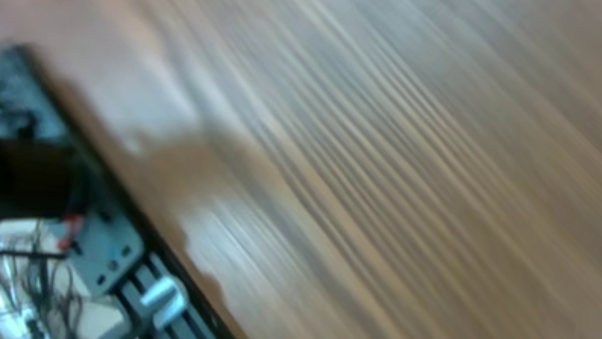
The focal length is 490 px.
- measured depth of the spot at (253,244): 0.369m
- camera range gap the spot at (161,217) over the spot at (495,126): 0.111m
- camera-to-spot at (493,200) distance: 0.294m
- the spot at (573,188) depth from viewpoint: 0.274m
- estimated 3D distance, the spot at (161,217) to the spot at (495,126): 0.265m
